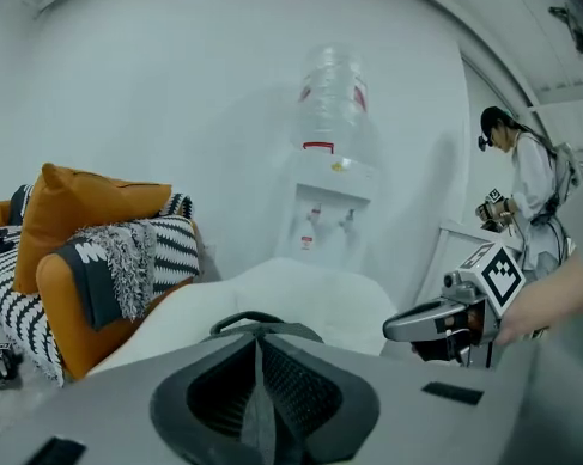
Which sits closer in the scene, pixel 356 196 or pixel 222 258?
pixel 356 196

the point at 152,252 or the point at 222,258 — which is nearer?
the point at 152,252

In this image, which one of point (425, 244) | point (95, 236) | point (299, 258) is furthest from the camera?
point (425, 244)

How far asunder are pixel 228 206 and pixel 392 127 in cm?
96.3

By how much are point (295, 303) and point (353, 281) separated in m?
0.19

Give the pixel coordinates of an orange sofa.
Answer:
(61,257)

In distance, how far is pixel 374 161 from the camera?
89.3 centimetres

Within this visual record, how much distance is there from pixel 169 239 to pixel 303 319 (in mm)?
446

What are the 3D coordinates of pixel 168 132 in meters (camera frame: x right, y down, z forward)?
(-0.579, -0.511, 0.702)

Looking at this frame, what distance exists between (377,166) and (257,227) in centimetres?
69.2

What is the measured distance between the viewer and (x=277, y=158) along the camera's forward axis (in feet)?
2.67

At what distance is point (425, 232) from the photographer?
1.02 m

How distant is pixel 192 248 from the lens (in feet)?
2.05

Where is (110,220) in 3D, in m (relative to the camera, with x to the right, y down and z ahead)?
(-0.431, -0.040, 0.308)

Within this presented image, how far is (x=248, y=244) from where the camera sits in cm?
86.3

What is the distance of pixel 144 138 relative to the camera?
67.8 cm

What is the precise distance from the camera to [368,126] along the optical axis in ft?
2.81

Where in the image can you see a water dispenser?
(331, 184)

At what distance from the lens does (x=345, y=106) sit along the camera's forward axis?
55.1 centimetres
